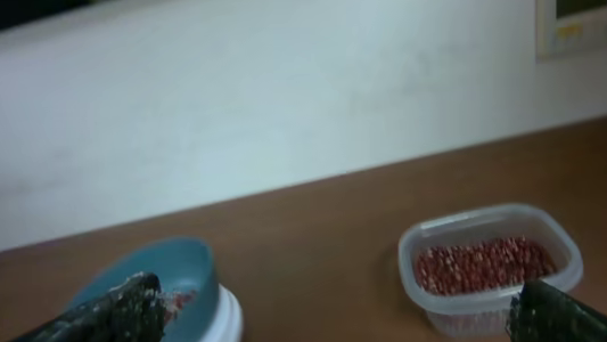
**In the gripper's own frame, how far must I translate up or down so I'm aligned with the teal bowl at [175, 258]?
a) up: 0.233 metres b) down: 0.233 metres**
b

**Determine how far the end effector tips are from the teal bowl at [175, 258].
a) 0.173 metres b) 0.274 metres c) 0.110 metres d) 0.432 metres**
d

